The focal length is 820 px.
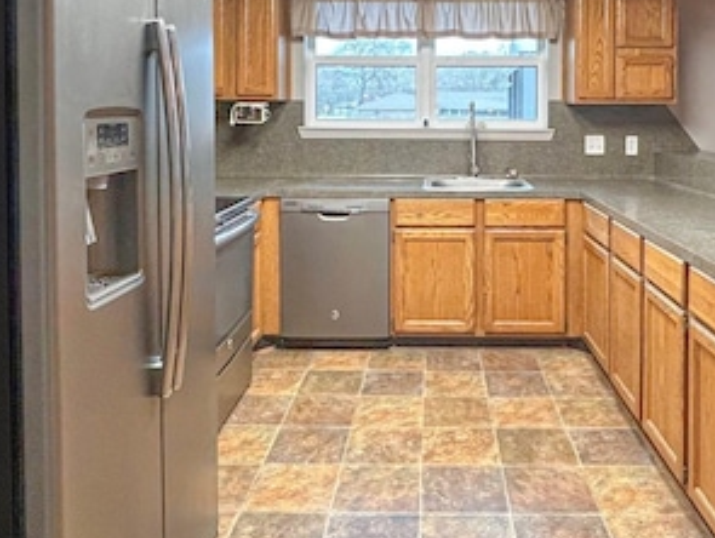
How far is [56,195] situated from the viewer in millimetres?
1296

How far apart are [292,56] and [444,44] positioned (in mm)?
951

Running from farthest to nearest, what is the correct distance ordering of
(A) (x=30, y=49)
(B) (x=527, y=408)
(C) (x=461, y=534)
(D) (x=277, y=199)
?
(D) (x=277, y=199) > (B) (x=527, y=408) > (C) (x=461, y=534) > (A) (x=30, y=49)

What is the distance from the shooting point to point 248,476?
116 inches

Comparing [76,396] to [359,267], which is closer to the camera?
[76,396]

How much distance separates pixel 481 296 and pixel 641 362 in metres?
1.46

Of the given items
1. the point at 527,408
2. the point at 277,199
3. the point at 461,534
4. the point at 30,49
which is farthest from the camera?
the point at 277,199

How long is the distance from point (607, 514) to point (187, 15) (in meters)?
1.92

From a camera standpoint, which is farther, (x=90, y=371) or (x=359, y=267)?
(x=359, y=267)

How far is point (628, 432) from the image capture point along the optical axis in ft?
10.8

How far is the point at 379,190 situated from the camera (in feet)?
14.7

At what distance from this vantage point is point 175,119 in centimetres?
168

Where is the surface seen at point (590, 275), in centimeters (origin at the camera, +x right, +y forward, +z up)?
(119, 417, -3)

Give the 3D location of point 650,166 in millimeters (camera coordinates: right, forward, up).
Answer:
(1773, 4881, 627)

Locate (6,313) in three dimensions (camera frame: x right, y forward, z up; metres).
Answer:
(-0.54, 1.30, -0.07)

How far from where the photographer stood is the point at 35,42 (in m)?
1.26

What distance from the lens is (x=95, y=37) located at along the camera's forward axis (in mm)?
1395

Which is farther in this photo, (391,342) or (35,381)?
(391,342)

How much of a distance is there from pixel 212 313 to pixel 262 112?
2858 millimetres

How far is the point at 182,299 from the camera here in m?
1.74

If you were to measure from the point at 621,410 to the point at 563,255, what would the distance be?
1.10 metres

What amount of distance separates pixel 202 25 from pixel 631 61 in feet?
10.4

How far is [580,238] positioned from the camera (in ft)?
14.2
